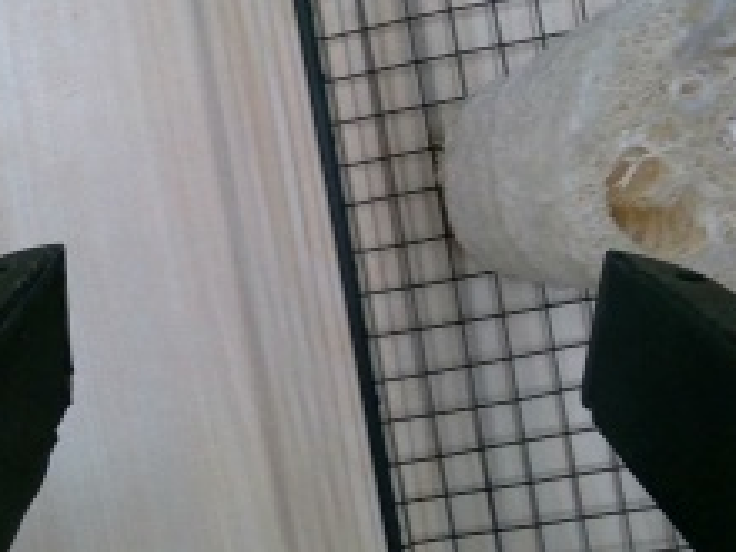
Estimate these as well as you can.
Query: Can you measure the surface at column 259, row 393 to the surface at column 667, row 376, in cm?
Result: 15.6cm
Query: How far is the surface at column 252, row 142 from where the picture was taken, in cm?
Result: Its depth is about 22.1cm.
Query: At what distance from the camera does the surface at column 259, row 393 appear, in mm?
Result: That's 228mm.
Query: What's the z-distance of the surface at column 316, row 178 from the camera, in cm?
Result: It's roughly 22.4cm from the lens.
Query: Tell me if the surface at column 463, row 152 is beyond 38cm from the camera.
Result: no
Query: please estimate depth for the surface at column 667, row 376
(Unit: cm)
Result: I'd estimate 8.9cm.
